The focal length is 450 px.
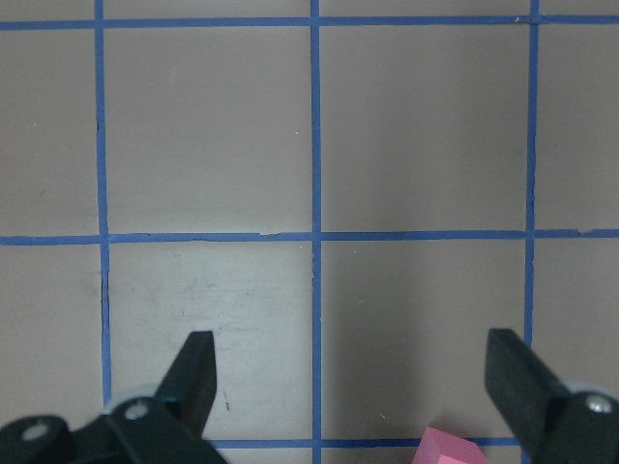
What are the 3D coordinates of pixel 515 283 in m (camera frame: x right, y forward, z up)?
(0.223, 0.509, -0.060)

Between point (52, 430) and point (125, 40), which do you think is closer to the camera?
point (52, 430)

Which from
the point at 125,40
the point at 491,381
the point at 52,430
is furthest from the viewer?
the point at 125,40

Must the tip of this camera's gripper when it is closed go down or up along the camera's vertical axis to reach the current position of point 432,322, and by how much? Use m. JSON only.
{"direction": "down", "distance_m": 0.065}

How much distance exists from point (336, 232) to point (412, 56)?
0.693ft

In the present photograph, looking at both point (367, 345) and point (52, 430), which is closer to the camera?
point (52, 430)

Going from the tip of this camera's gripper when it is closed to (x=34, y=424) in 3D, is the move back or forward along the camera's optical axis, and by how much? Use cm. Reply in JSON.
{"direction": "back", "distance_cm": 6.6}

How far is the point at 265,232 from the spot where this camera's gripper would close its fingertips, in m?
0.356

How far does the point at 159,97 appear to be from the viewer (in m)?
0.500

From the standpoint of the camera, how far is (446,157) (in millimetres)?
502

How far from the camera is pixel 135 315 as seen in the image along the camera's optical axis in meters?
0.511

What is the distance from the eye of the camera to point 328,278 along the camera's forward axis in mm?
509

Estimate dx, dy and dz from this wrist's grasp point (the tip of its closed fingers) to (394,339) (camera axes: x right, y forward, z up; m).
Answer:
(0.075, 0.353, -0.085)

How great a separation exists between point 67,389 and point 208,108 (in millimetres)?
357

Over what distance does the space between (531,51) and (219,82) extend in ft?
1.135

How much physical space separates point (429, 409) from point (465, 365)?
6.4 cm

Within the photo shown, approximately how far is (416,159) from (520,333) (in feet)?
0.758

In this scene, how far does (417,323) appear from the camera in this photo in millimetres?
511

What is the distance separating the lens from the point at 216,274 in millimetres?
509

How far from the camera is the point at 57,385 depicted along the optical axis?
1.689 feet

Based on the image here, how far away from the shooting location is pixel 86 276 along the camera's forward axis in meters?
0.509

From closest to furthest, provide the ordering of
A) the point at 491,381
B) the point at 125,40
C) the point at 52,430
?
the point at 52,430 → the point at 491,381 → the point at 125,40

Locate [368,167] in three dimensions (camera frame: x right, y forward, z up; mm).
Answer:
(56, 503, 70)

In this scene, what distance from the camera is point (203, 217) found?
506 mm

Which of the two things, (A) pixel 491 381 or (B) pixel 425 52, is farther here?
(B) pixel 425 52

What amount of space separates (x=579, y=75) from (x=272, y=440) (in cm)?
53.6

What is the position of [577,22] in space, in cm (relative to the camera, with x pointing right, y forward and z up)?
(28.7, 49.5, 22.9)
